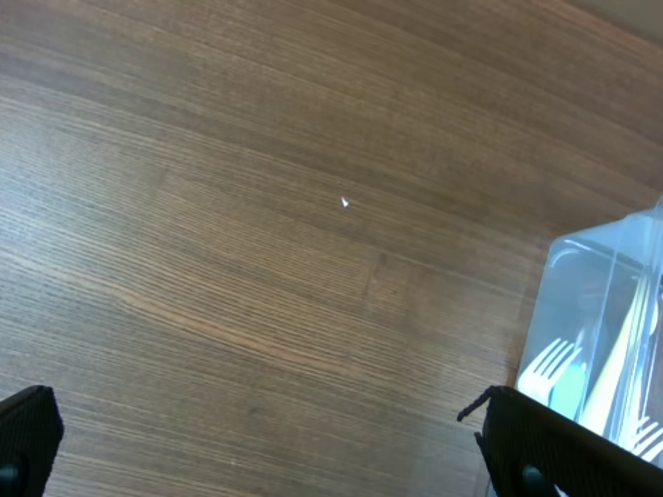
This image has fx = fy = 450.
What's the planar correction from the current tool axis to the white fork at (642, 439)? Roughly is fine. 287 millimetres to the right, 212 millimetres down
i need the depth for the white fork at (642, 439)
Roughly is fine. 345 millimetres
